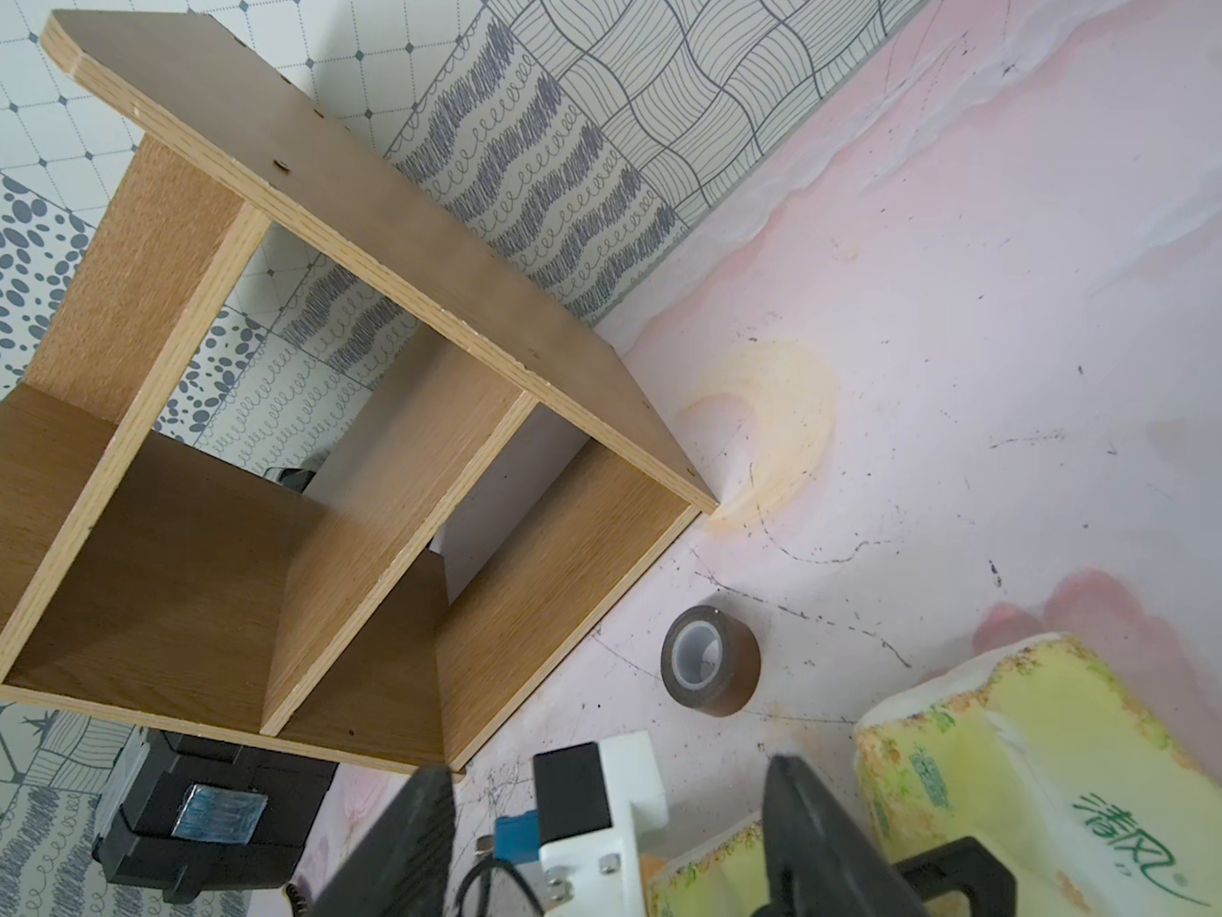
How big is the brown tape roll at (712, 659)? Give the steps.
Real size ≈ 6.0 cm
Edge pixels: (663, 644), (758, 676)
Size in pixels = √((758 - 663)² + (676 - 644)²) = 100 px
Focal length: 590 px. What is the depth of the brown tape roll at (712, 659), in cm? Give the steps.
Depth = focal length × real size / size in pixels = 590 × 6.0 / 100 = 35.4 cm
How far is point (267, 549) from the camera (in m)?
0.529
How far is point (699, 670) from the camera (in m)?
0.351
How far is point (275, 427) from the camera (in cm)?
79.2
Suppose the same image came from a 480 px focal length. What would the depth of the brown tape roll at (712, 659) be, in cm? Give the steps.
Depth = focal length × real size / size in pixels = 480 × 6.0 / 100 = 28.8 cm
